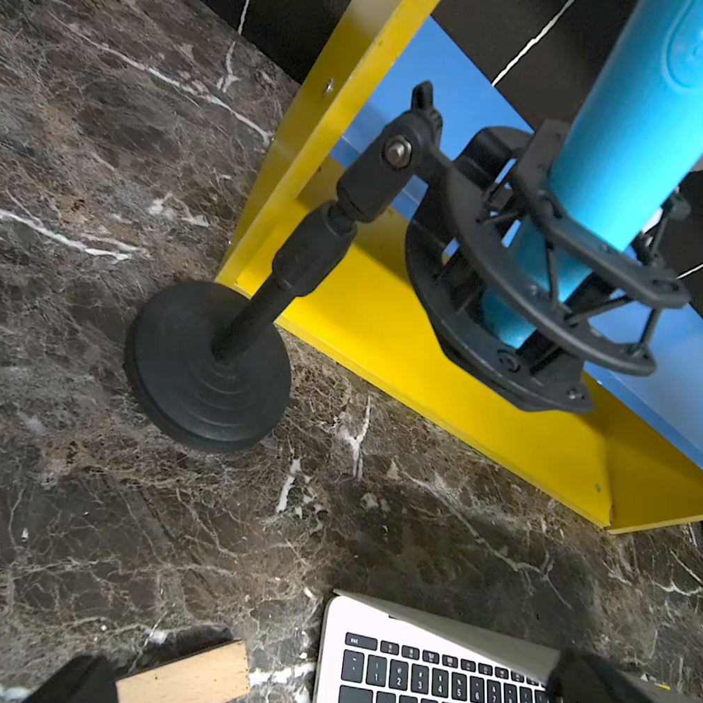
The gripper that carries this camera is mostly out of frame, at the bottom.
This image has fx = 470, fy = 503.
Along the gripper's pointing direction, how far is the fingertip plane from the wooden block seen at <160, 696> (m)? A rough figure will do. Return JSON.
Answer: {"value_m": 0.08}
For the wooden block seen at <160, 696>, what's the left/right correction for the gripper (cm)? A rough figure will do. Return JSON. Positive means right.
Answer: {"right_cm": -8}
